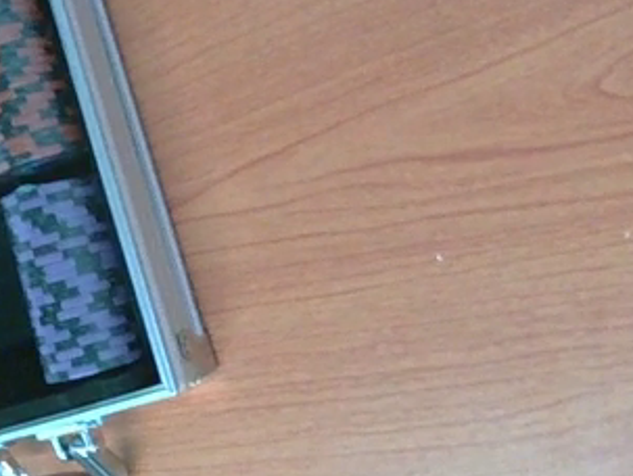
Q: Depth reading at pixel [303, 245] in inches? Reply in plain English.
A: 11.5 in, roughly.
Q: Depth reading at pixel [393, 38] in inches? Reply in plain English.
A: 10.8 in, roughly.
Q: Depth reading at pixel [491, 193] in inches? Reply in plain English.
A: 10.5 in, roughly.
Q: Depth reading at pixel [122, 429] in inches? Reply in plain English.
A: 13.0 in, roughly.
